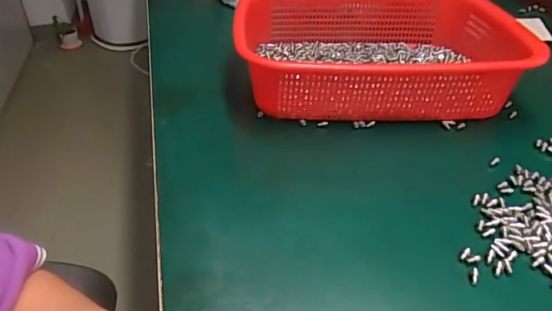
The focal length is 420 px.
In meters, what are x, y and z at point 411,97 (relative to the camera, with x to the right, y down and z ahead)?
(0.123, -0.054, 0.394)

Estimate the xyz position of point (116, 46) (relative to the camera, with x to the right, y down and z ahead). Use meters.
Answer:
(-0.986, -0.674, 2.482)

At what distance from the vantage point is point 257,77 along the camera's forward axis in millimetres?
382

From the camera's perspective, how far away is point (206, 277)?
10.99 inches

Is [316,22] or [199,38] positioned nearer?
[316,22]

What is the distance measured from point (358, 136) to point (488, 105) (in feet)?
0.41

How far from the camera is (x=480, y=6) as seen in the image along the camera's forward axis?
457 mm

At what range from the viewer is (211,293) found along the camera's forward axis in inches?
10.60

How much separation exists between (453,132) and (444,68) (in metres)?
0.08

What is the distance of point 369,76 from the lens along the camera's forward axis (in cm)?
37.0

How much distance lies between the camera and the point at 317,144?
40.2cm

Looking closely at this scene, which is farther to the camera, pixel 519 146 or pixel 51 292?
pixel 519 146

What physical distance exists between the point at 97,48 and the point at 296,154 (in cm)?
258.6

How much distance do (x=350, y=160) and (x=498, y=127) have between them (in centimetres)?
15.2

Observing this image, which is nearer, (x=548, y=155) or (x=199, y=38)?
(x=548, y=155)

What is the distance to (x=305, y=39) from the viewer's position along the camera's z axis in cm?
54.1

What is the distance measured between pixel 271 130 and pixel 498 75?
0.679 feet

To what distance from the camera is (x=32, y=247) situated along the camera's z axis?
0.32 m

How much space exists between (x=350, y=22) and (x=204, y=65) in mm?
443

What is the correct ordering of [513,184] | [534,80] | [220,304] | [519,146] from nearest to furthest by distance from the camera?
[220,304], [513,184], [519,146], [534,80]

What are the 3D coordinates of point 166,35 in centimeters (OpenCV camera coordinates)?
(-24.9, -27.3, 92.3)

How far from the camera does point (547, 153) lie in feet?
1.28

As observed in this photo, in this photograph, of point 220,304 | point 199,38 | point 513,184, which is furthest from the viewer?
point 199,38
